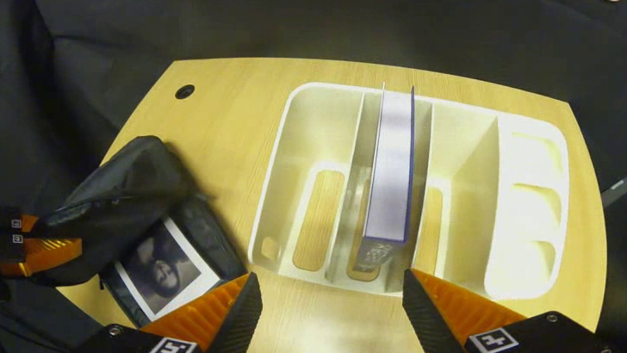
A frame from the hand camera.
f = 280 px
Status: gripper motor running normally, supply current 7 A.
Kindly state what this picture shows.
The picture shows a wooden table holding a pale compartmented organiser with an upright book-like item inside, beside a black bag and a black-and-white portrait, with orange and black gripper parts at the edges.
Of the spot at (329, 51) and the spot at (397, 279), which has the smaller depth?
the spot at (397, 279)
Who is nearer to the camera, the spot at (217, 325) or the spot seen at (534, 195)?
the spot at (217, 325)
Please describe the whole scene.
A cream-coloured organiser with several compartments rests on a light wooden table, and a slim box-like object with a pale spine stands upright in one of its sections. To the left lies a black bag with a black-and-white picture of a face on or beside it. Orange and black gripper parts are visible along the lower and left edges, and dark fabric surrounds the table.
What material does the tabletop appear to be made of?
Light-coloured wood
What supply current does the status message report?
7 A
